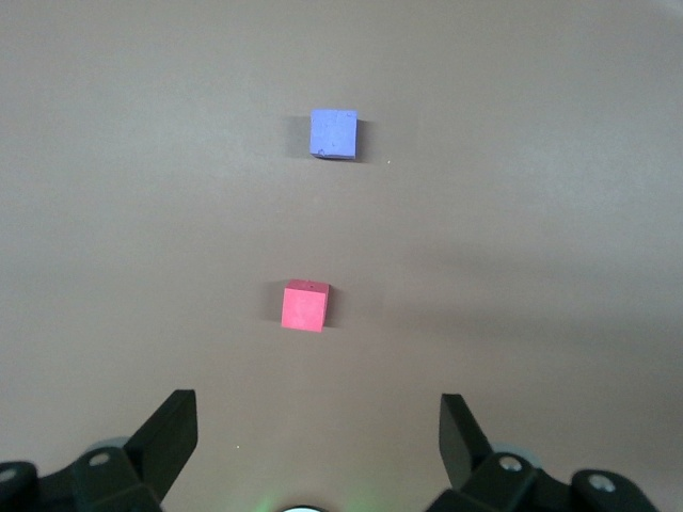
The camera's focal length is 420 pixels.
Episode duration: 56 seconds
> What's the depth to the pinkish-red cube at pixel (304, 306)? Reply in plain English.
I'd say 59.7cm.
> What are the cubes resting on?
The cubes are resting on a plain greyish-beige surface.
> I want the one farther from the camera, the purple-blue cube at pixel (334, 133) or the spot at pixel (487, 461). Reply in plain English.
My answer is the purple-blue cube at pixel (334, 133).
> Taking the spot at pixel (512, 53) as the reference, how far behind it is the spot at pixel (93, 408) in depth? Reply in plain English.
It's 11.4cm deeper.
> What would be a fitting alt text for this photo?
A gripper's view of a blue cube and a pink cube on a plain greyish surface.
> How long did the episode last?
The episode lasted 56 seconds.
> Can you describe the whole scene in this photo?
A blue cube and a pink cube sit apart on a plain greyish-beige surface, each casting soft shadows. Two black gripper fingers reach in from the bottom corners.
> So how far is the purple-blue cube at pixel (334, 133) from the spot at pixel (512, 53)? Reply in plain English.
28.2cm or so.
